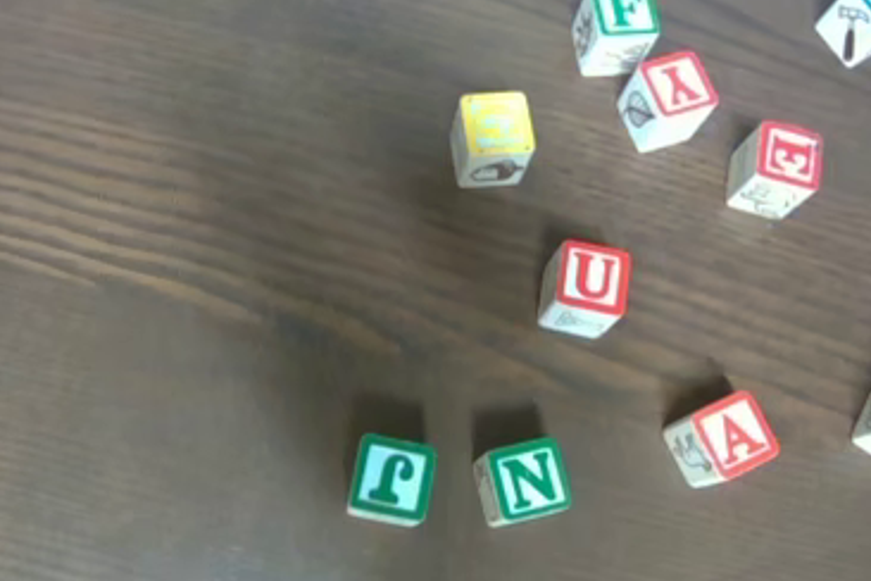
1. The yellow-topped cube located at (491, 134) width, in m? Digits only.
0.036
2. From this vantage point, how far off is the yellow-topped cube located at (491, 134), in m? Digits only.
0.346
